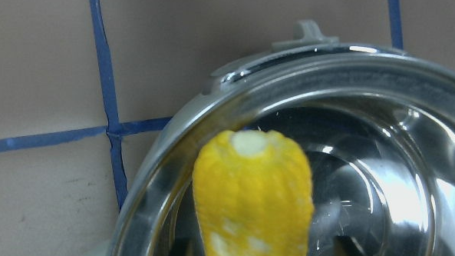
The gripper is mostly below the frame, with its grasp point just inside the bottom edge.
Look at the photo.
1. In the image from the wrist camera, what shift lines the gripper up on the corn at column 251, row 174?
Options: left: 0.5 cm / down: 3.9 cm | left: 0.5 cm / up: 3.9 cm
left: 0.5 cm / up: 3.9 cm
